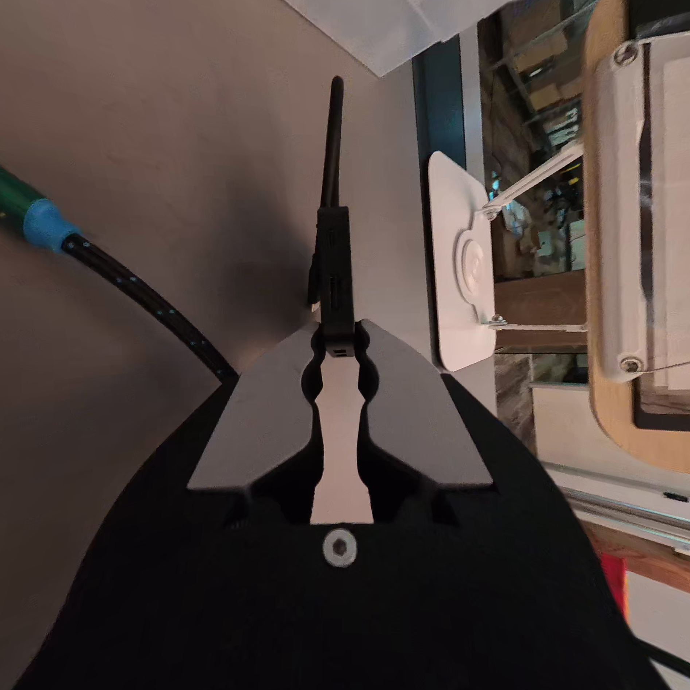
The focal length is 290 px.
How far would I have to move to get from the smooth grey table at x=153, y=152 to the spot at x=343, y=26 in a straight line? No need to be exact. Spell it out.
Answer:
Six inches
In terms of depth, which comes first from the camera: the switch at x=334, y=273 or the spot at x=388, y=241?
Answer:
The switch at x=334, y=273
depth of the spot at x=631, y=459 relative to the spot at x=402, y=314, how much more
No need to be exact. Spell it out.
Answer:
One hundred eight inches
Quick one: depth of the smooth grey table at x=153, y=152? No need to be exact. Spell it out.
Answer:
Five inches
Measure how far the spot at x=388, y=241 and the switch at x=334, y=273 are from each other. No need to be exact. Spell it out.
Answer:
Six inches
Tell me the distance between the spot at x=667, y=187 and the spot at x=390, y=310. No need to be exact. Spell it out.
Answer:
Seven inches
